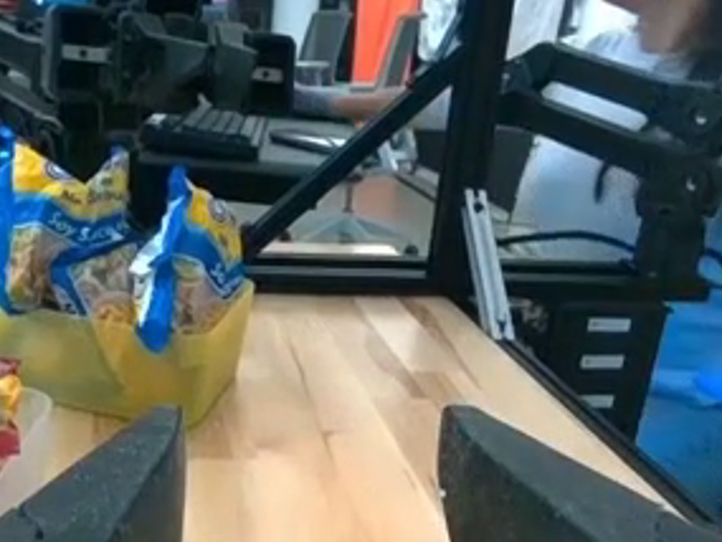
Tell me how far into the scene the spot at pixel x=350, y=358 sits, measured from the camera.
Maybe 0.639 m.
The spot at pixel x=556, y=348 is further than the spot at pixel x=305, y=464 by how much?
Close to 0.390 m.
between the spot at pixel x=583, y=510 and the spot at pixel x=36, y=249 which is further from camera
The spot at pixel x=36, y=249 is farther.
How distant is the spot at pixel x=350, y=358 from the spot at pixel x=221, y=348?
Straight line: 0.143 m.
